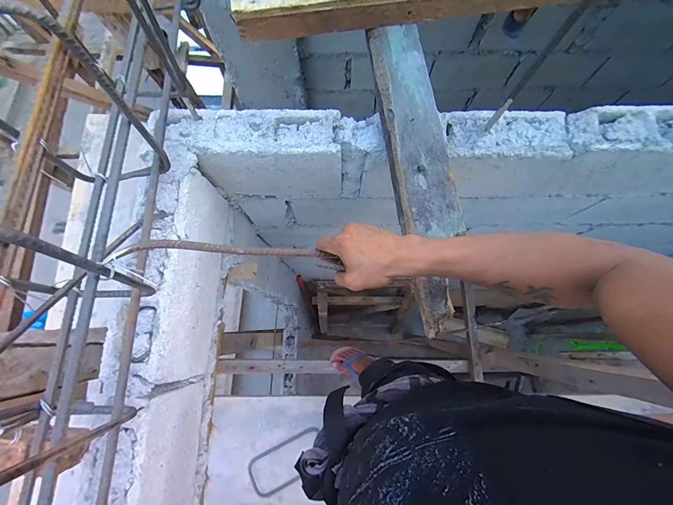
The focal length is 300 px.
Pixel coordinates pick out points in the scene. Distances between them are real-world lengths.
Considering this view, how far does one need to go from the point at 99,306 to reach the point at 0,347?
0.140 m

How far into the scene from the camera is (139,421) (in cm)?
46.4

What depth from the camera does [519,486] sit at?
0.169 metres

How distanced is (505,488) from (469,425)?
54 millimetres

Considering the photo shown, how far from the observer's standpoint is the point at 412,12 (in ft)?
1.871

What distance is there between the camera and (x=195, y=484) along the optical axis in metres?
0.619

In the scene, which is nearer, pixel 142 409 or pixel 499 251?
pixel 499 251

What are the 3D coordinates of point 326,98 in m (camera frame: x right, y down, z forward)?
(-0.059, -0.887, 1.748)

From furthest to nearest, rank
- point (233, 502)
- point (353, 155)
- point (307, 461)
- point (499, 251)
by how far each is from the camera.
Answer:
point (233, 502) > point (353, 155) > point (307, 461) > point (499, 251)

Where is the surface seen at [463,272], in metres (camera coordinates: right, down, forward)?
(0.138, 0.022, 0.332)

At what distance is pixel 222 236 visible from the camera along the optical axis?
73.2 centimetres

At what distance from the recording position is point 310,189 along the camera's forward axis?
733mm

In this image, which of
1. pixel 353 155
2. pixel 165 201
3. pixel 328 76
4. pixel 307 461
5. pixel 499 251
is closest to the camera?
pixel 499 251

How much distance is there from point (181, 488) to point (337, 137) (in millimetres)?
724

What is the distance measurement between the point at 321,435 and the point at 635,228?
118.6cm

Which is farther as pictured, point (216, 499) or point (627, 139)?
point (216, 499)

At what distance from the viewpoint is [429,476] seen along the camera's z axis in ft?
0.745

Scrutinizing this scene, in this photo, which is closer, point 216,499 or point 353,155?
point 353,155

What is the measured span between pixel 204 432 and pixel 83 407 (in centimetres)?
29.7

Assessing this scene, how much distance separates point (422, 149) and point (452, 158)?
10.8 cm

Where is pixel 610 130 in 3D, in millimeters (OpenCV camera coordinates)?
(522, -233, 580)

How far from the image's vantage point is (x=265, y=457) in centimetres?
119.5

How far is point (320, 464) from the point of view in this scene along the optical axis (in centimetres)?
41.1
